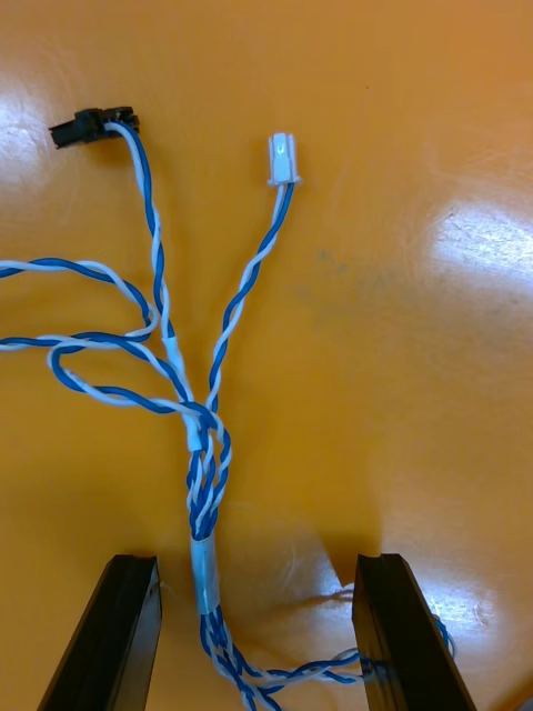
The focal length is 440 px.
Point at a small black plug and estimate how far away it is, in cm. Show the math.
Location: (88, 124)
Opposite edges: (52, 133), (135, 116)
Apparent span = √((135 - 52)² + (133 - 116)²) = 85 px
Actual span ≈ 1.4 cm
Distance from the camera = focal length × actual span / apparent span = 440 × 1.4 / 85 = 7.2 cm
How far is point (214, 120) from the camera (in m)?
0.079
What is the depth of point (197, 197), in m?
0.082
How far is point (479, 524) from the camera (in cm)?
10.5
